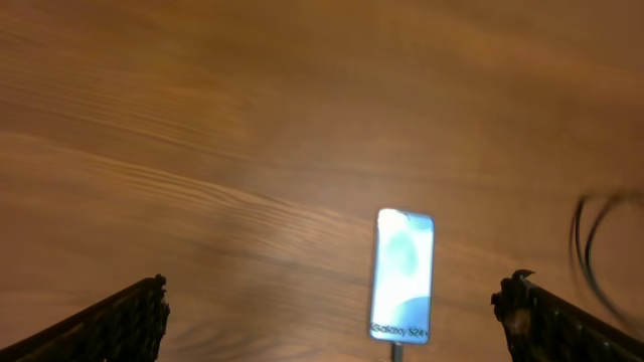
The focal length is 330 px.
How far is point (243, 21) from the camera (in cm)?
46.4
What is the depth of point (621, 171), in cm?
50.7
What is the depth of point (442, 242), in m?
0.437
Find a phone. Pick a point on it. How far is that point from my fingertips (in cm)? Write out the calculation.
Where the fingertips would meet: pixel (319, 297), depth: about 9.5 cm
Phone: pixel (400, 300), depth: about 41.0 cm
Ahead = object depth - fingertip depth = 41.0 - 9.5 = 31.5 cm
Right of the fingertips: about 9.9 cm
Down from the fingertips: about 11.5 cm
Distance = sqrt(ahead^2 + right^2 + down^2) = sqrt(31.5^2 + 9.9^2 + 11.5^2) = 35.0 cm
